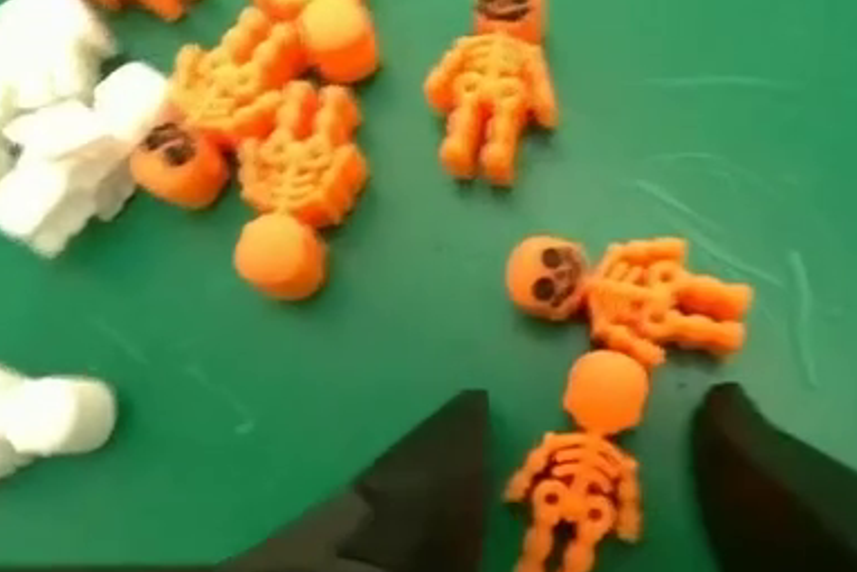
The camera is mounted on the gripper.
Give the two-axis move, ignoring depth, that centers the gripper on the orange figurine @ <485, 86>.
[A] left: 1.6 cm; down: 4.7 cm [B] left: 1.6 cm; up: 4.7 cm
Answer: B
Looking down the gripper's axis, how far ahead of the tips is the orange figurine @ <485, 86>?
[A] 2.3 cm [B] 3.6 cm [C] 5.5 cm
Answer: A
